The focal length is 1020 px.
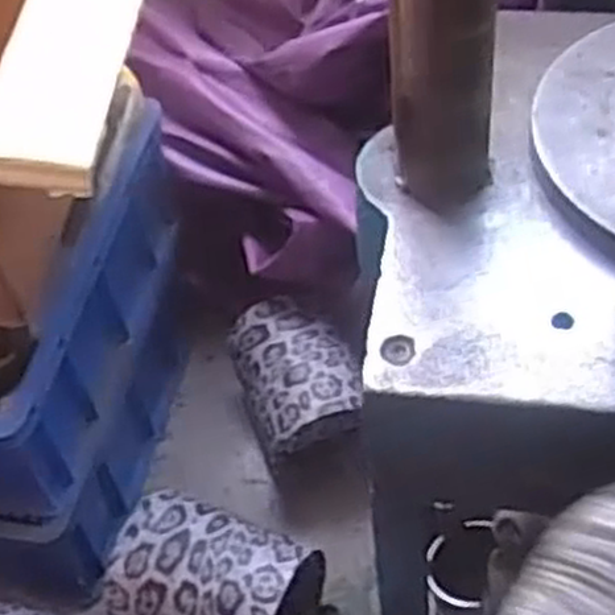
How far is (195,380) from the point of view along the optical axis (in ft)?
3.893

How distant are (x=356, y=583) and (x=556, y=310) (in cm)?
45.5

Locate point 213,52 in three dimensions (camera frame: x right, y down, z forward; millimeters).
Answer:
(-100, -274, 1104)

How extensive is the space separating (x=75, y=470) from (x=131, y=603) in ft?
0.418

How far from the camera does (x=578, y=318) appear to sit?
2.025 ft

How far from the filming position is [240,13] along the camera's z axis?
1.196 meters

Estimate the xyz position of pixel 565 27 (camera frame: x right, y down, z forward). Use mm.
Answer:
(204, -221, 794)

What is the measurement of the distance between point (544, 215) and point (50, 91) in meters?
0.366

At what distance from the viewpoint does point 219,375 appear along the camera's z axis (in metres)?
1.189

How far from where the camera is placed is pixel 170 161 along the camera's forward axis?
42.77 inches

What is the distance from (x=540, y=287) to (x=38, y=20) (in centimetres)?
43.4

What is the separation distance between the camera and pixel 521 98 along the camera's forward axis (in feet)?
2.401

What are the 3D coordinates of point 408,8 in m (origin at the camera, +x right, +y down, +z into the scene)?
(0.059, -0.173, 0.589)

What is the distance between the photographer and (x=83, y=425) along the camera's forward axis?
3.068 feet

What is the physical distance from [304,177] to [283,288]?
0.169 meters

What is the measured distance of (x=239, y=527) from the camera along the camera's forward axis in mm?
913

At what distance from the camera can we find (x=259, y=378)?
1.035m

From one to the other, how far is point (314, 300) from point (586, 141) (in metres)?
0.481
